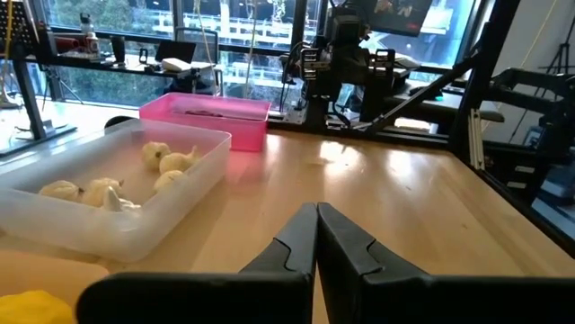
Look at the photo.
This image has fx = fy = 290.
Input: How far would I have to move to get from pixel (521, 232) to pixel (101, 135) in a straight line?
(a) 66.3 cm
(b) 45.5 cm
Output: (a) 66.3 cm
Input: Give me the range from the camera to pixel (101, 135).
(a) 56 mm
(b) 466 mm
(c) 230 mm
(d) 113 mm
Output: (b) 466 mm
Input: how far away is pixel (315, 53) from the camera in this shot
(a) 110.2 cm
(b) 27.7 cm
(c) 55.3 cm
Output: (c) 55.3 cm
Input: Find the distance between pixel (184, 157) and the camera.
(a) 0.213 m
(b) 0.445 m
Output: (b) 0.445 m
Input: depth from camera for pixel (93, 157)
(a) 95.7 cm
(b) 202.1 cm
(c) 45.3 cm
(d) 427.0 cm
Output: (c) 45.3 cm
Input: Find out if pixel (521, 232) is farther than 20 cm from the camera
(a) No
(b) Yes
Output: (b) Yes
